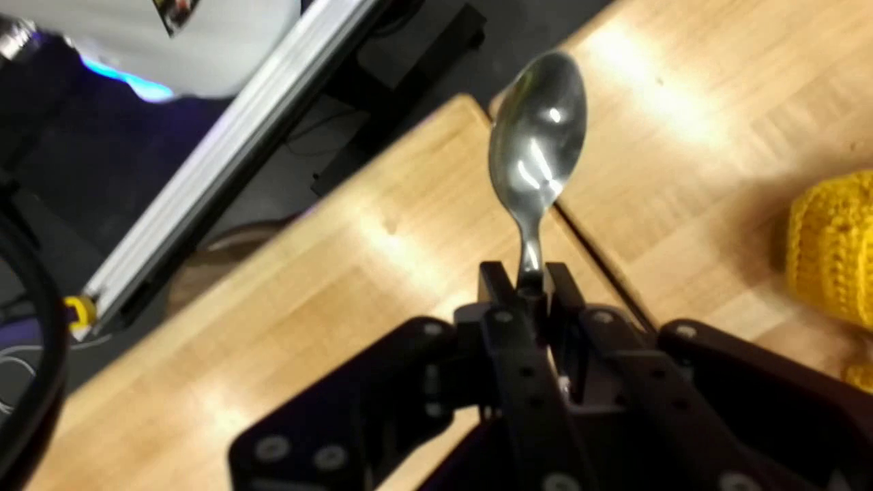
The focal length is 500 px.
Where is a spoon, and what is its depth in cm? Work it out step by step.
Pixel: (539, 136)
Opposite edges: (488, 148), (570, 175)
Apparent span = sqrt((570 - 488)^2 + (175 - 148)^2) = 86 px
Actual span ≈ 2.8 cm
Depth = focal length * actual span / apparent span = 500 * 2.8 / 86 = 16.3 cm
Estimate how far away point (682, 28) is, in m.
0.273
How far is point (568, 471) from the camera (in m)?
0.071
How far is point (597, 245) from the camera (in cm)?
29.5
